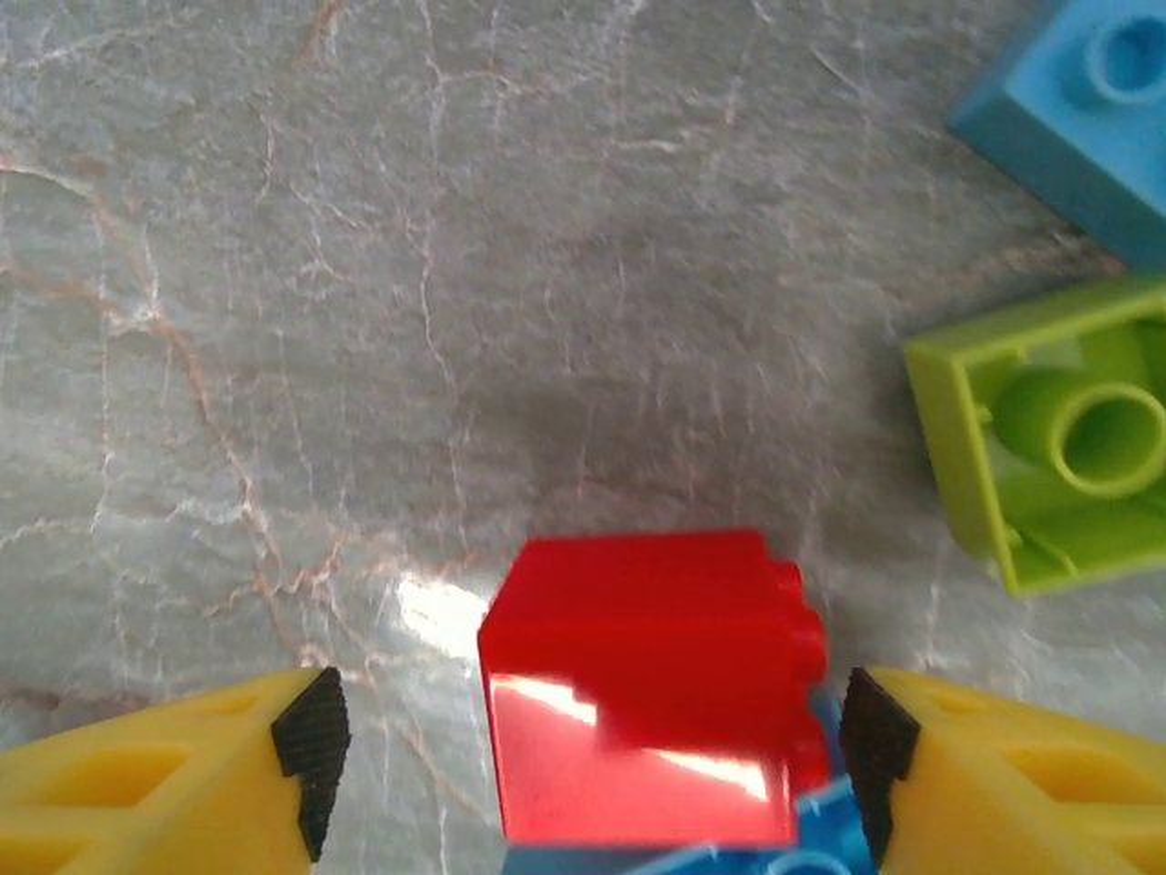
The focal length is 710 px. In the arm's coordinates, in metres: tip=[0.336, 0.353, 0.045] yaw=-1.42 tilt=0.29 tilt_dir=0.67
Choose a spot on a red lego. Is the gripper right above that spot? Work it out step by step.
Red lego: pixel (638, 666)
Where the gripper would land: (593, 699)
Offset right in the image ≈ 0.006 m
Offset up in the image ≈ 0.007 m
Image right, in the arm's axes = (cos(yaw), sin(yaw)) = (cos(-1.42), sin(-1.42)) = (0.150, -0.989)
Image up, in the arm's axes = (-sin(yaw), cos(yaw)) = (0.989, 0.150)
Move = offset right · image right + offset up · image up = 0.006 · (0.150, -0.989) + 0.007 · (0.989, 0.150) = (0.008, -0.005) m
New position = tip + move = (0.336, 0.353) + (0.008, -0.005) = (0.344, 0.348) m
Length of the move = √(0.008² + (-0.005)²) = 0.009 m
Lined up (within 0.02 m)? 0.009 < 0.02, so yes
